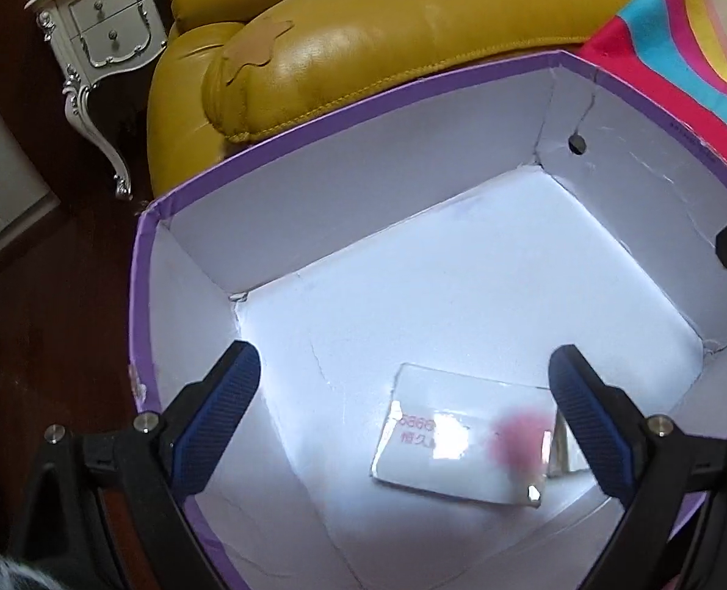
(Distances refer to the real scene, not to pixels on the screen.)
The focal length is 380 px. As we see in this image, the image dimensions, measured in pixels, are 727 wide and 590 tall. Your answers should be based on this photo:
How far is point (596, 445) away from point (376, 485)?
0.516ft

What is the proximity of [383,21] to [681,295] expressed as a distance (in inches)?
11.65

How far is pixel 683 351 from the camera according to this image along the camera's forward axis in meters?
0.200

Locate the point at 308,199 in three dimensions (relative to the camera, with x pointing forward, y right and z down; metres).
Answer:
(0.236, -0.036, -0.060)

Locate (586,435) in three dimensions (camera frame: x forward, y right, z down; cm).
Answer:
(8.3, 5.8, 4.0)

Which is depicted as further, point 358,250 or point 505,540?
point 358,250

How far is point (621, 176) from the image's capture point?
0.221 metres

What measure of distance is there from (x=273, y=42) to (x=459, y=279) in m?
0.215

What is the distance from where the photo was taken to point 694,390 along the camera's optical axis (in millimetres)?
176

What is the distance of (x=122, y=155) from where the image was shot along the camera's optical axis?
105.0cm

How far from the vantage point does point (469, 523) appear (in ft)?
0.607

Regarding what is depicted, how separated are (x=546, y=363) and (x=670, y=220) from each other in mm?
136

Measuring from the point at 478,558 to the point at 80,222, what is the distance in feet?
5.026

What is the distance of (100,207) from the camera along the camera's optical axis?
1.137 meters

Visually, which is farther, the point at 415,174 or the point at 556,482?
the point at 415,174

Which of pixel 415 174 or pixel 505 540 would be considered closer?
pixel 505 540

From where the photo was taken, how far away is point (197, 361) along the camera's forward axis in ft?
0.606

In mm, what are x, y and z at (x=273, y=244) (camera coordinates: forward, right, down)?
(252, -62, -33)

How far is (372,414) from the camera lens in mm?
227

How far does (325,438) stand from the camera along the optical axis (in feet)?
0.734

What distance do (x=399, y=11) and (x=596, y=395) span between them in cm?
26.1

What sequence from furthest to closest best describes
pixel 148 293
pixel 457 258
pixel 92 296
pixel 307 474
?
pixel 92 296
pixel 457 258
pixel 307 474
pixel 148 293

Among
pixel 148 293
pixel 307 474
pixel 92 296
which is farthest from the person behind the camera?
pixel 92 296
